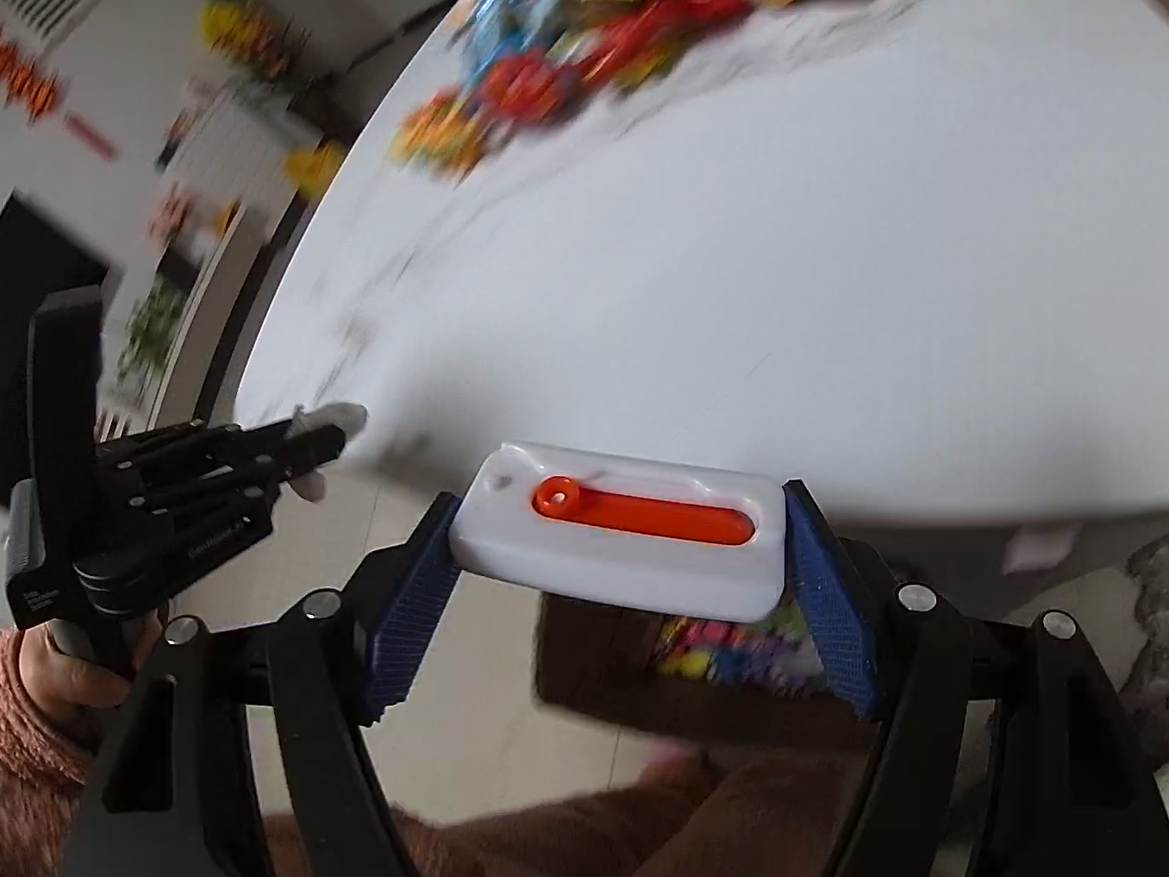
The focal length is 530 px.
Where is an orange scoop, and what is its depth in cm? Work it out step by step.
Pixel: (628, 520)
Edge pixels: (534, 492), (752, 535)
Apparent size = sqrt((752 - 534)^2 + (535 - 492)^2) = 222 px
True size: about 4.3 cm
Distance from the camera = focal length * true size / apparent size = 530 * 4.3 / 222 = 10.3 cm
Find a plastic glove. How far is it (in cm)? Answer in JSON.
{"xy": [331, 416], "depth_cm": 23.8}
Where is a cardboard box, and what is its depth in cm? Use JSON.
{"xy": [701, 663], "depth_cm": 71.6}
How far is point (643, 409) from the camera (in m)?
0.21
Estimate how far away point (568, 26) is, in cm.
31.4
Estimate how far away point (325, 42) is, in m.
3.24
